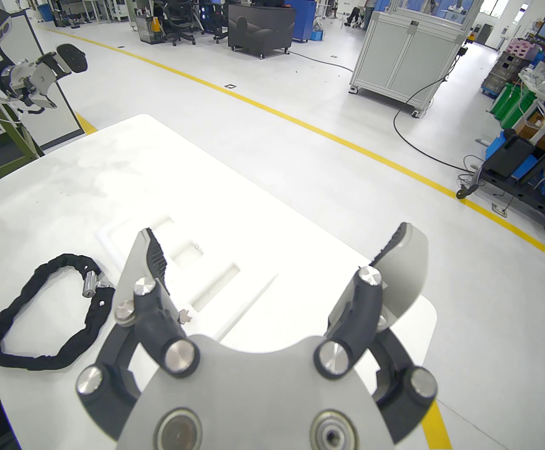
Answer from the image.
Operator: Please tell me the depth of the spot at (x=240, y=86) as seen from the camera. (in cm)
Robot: 250.2
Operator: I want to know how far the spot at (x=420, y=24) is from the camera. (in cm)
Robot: 181.0
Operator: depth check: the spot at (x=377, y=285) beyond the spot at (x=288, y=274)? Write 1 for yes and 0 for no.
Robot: 0
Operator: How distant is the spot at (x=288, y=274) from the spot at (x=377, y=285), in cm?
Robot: 32.5
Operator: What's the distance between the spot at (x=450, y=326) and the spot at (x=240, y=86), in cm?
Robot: 295.0
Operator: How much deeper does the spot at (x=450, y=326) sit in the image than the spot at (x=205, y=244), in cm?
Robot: 53.0
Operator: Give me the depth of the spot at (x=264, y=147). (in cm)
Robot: 171.3
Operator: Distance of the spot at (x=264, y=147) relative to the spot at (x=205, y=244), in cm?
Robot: 147.8
